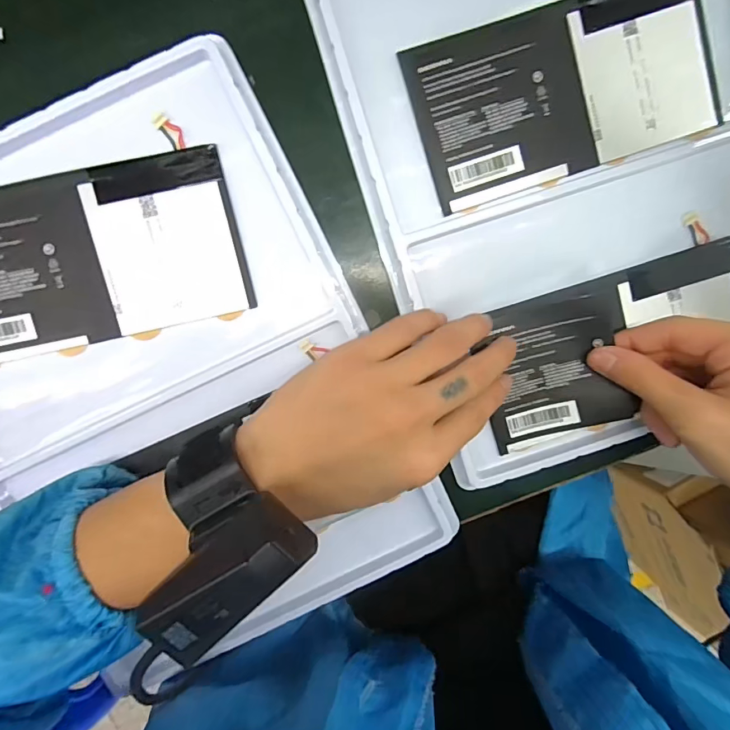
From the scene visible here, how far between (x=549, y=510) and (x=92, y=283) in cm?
38.2

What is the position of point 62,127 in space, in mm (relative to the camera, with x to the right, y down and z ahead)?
(-159, -126, 238)

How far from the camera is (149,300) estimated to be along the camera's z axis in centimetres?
25.7

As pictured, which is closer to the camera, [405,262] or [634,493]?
[405,262]

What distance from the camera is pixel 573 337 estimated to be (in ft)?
0.85

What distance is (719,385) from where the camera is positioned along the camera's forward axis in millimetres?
214

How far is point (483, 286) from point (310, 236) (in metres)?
0.11

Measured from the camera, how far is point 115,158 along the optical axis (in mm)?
246

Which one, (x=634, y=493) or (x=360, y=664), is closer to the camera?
(x=360, y=664)

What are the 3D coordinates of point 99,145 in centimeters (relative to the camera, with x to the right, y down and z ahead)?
(-14.3, -11.9, 24.3)

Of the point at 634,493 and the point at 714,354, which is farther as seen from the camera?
the point at 634,493

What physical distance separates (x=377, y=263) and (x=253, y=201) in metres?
0.08

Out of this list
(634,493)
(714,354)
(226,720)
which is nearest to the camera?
(714,354)

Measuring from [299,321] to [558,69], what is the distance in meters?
0.21

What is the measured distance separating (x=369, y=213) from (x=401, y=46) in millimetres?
91

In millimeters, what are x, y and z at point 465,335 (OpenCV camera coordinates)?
(54, -16, 231)

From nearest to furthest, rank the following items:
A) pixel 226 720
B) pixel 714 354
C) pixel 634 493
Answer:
pixel 714 354 → pixel 226 720 → pixel 634 493

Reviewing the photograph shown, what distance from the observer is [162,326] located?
26.1 cm

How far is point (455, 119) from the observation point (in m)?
0.25

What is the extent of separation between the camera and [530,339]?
0.26m

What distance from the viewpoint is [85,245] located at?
25.0cm

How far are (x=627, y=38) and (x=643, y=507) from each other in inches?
32.22

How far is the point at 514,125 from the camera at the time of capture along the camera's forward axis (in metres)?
0.25
